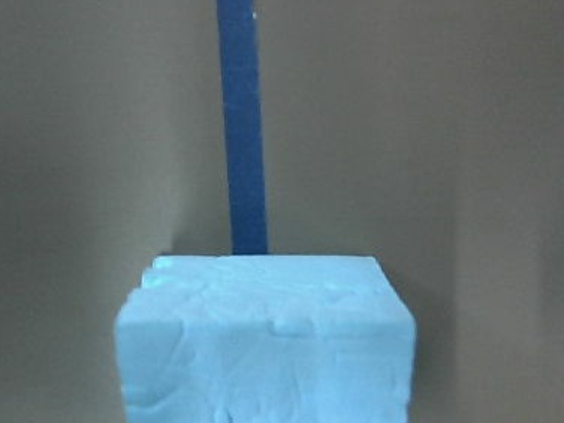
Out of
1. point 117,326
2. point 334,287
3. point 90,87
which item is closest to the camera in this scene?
point 117,326

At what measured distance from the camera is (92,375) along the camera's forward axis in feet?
0.66

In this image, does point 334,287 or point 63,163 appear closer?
point 334,287

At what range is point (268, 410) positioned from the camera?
0.14m

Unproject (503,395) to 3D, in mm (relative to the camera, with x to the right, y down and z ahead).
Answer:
(63, 53, 201)

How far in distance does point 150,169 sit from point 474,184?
0.09 metres

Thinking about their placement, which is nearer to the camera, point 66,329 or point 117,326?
point 117,326

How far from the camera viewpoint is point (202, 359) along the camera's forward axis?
0.454 feet

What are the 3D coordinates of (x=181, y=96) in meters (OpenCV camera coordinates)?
(-0.027, -0.031, 0.186)

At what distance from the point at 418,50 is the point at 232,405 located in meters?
0.10

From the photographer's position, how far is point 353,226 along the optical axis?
0.19m

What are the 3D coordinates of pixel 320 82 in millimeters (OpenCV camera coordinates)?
(10, -34, 185)

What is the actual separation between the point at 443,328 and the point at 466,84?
0.220ft

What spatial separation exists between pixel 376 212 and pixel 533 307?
0.169ft

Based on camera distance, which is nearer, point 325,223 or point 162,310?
point 162,310

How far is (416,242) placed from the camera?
19.3 centimetres

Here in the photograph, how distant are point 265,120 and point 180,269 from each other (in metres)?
0.05

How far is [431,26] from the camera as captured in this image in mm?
183

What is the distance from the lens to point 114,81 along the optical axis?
185 millimetres

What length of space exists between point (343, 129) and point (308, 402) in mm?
78

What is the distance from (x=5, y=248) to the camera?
193mm

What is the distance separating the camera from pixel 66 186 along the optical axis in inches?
7.48

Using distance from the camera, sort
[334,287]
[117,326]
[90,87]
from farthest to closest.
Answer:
[90,87] → [334,287] → [117,326]
